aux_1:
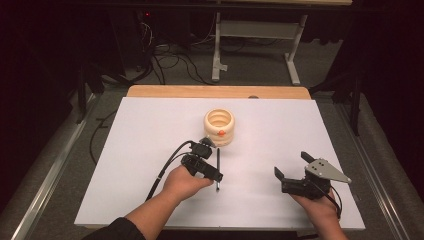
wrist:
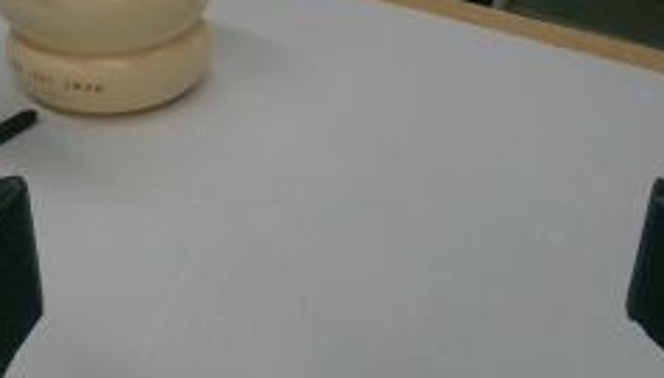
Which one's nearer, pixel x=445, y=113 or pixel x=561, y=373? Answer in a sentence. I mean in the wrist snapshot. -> Pixel x=561, y=373 is nearer the lens.
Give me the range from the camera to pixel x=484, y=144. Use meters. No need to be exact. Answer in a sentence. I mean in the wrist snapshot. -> The depth is 0.30 m.
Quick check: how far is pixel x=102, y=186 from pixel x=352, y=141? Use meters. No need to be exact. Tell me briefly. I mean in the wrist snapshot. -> approx 0.12 m
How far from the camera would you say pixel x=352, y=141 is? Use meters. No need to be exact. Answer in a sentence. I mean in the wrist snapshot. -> It's roughly 0.29 m from the lens.
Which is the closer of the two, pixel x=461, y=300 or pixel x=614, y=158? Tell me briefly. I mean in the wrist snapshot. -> Should be pixel x=461, y=300.
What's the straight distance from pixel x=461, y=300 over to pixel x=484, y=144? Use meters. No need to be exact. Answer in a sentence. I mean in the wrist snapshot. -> It comes to 0.11 m.
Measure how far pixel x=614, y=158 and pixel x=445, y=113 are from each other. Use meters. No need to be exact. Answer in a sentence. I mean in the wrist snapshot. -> That's roughly 0.08 m.
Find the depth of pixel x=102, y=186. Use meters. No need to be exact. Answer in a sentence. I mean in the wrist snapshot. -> It's about 0.24 m away.
